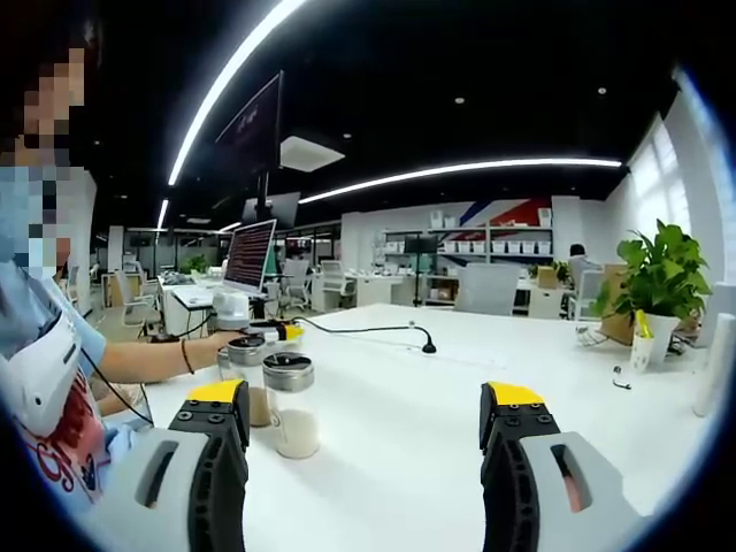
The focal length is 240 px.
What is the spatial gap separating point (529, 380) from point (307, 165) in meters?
3.95

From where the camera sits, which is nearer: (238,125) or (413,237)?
(238,125)

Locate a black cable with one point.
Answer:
(368, 329)

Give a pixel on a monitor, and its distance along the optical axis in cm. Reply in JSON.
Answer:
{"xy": [250, 254], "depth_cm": 80.7}

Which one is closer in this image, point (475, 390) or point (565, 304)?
point (475, 390)

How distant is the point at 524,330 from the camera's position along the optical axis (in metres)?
0.74

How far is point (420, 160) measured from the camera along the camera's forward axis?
3.73 meters

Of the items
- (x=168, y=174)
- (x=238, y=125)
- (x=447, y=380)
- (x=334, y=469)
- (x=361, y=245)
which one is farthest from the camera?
(x=361, y=245)

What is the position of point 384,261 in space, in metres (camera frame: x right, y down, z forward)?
(0.463, -0.344, 5.924)

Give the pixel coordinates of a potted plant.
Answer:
(661, 277)

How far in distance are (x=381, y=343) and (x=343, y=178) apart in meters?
4.49

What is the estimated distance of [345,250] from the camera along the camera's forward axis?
19.568 ft

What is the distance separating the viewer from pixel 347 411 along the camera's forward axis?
339mm

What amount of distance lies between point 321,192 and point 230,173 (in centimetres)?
430.5

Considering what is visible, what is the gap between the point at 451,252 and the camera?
5.23 m

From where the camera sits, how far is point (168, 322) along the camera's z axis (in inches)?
65.24

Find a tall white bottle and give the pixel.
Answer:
[719,362]

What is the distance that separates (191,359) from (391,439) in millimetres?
373

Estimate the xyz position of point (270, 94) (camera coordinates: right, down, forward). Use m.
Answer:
(-0.309, -0.591, 0.585)

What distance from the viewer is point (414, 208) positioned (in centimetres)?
569.2

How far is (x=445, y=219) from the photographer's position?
5.34m
